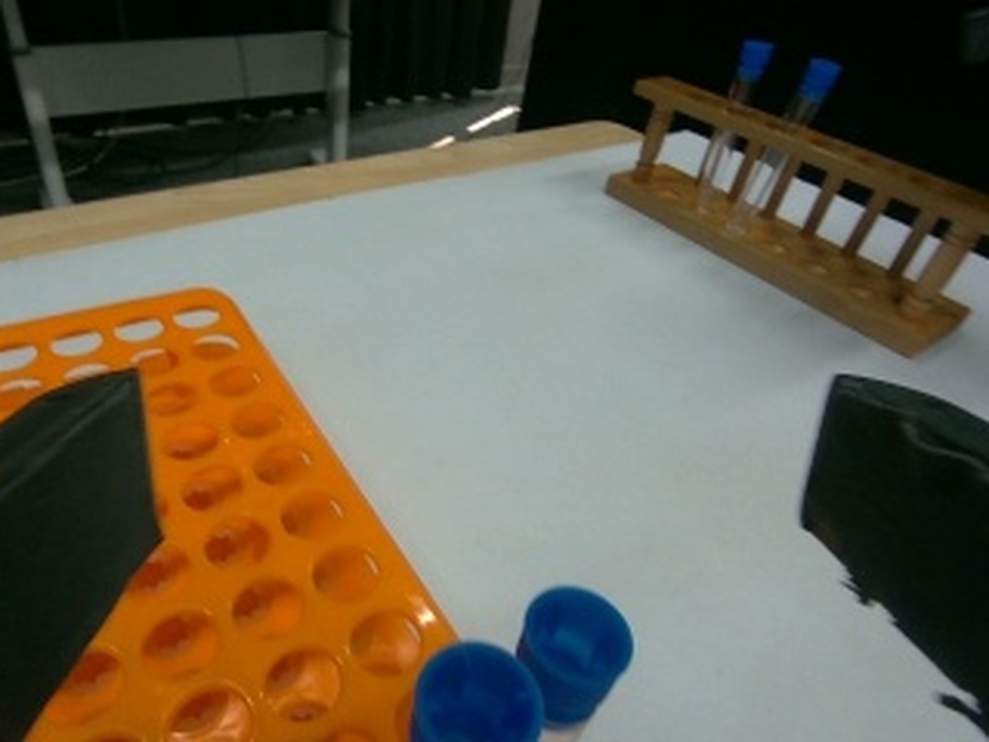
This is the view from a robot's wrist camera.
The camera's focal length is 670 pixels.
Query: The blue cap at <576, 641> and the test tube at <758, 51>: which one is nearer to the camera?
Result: the blue cap
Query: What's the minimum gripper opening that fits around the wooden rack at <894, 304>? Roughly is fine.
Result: 9 centimeters
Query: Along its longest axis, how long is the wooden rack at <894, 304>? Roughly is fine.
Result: 21 centimeters
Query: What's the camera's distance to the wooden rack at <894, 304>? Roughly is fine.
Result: 40 centimeters
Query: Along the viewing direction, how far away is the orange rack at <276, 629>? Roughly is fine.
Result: 17 centimeters
